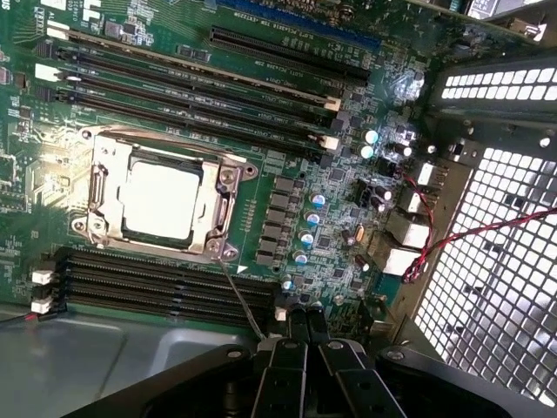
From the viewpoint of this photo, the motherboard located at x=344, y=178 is 22 cm away.
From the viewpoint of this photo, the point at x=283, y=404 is 7 cm away.
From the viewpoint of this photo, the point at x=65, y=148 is 19 cm away.
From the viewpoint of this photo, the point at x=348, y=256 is 23 cm away.
